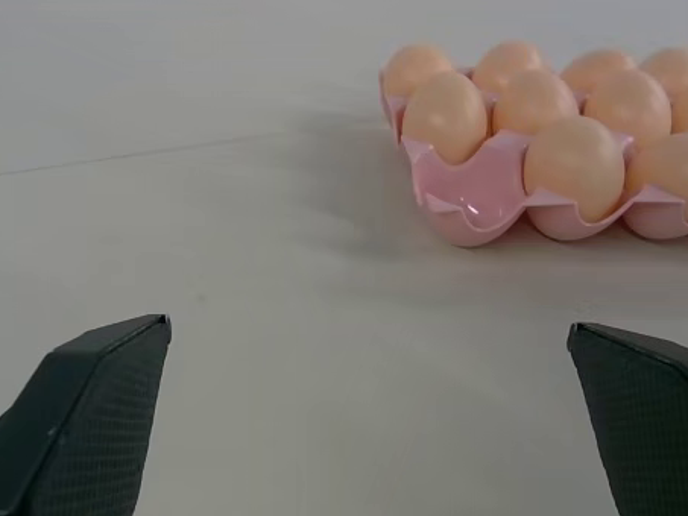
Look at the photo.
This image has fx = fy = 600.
What's the minimum gripper opening that fits around the smooth pale orange egg near [445, 116]?
[a] 3.9cm
[b] 11.0cm
[c] 7.8cm
[d] 5.5cm
a
Camera distance of the smooth pale orange egg near [445, 116]?
[a] 14.6cm
[b] 89.1cm
[c] 48.7cm
[d] 26.6cm
d
What is the distance between the camera and the pink egg carton near [473, 201]?
[a] 13.0cm
[b] 25.4cm
b
